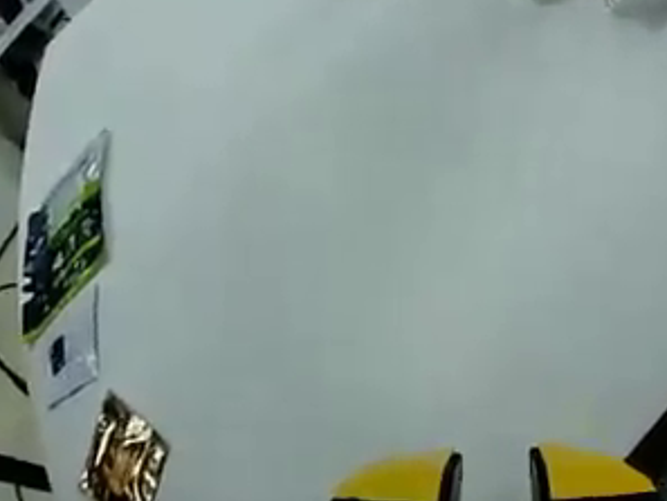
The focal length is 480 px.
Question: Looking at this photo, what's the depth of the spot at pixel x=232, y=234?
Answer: 238 mm.

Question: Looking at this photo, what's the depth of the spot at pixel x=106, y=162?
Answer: 354 mm.

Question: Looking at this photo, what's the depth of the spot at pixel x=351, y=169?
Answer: 221 mm.

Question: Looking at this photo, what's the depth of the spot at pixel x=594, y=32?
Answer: 197 mm.

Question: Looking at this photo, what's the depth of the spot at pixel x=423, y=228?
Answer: 187 mm.

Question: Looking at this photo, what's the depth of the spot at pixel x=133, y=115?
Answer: 372 mm.

